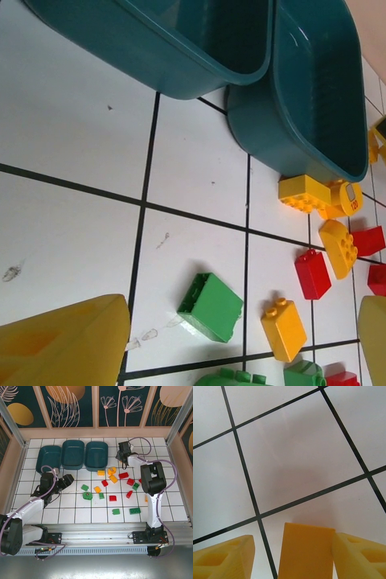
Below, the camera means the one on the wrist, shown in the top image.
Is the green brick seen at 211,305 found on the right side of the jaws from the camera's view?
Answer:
no
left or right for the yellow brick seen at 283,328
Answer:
right
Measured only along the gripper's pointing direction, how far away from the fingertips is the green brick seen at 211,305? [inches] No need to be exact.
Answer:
3 in
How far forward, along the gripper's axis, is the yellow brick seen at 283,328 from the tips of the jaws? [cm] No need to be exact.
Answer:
11 cm
